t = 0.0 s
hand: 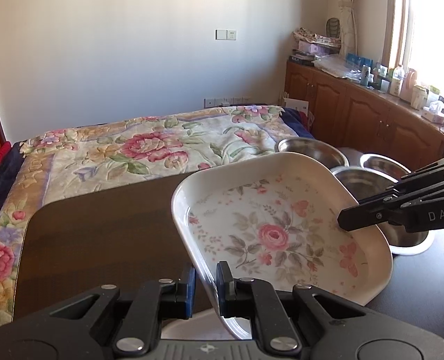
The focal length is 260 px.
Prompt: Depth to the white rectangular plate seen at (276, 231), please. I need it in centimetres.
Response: It's roughly 19 cm from the lens.

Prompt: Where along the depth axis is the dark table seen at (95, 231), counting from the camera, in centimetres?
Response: That's 30 cm.

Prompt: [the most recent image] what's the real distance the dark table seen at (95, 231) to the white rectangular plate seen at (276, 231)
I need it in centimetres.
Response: Around 23 cm, point to point.

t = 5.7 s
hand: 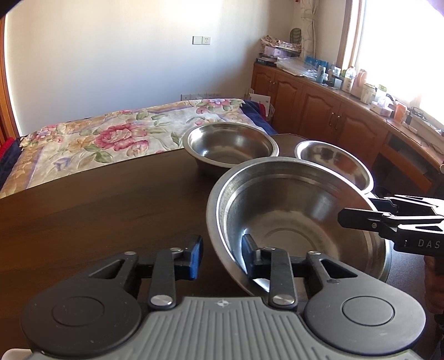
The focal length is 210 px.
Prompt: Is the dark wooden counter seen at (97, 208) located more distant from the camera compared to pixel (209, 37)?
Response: no

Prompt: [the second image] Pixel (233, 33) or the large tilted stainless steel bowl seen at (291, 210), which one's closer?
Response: I'd say the large tilted stainless steel bowl seen at (291, 210).

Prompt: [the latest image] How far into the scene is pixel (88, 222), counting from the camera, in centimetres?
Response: Somewhere near 20 cm.

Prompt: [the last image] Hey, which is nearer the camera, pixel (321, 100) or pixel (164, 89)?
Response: pixel (321, 100)

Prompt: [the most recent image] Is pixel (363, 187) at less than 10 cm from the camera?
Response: no

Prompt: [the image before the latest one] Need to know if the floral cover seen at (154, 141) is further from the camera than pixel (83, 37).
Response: no

